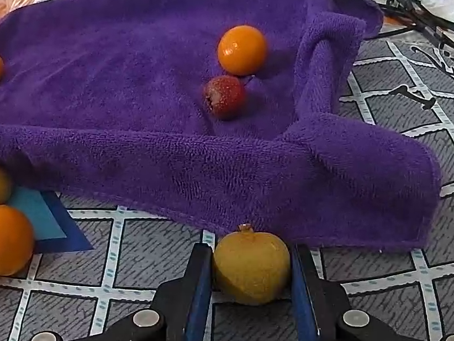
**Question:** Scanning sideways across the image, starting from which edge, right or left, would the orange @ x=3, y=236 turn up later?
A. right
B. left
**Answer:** A

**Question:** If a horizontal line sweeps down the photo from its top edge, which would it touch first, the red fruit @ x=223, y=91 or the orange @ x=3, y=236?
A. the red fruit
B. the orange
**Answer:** A

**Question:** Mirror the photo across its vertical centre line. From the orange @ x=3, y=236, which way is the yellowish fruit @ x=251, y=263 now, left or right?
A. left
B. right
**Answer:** A

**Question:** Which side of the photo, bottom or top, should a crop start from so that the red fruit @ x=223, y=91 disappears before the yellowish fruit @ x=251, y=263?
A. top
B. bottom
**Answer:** A

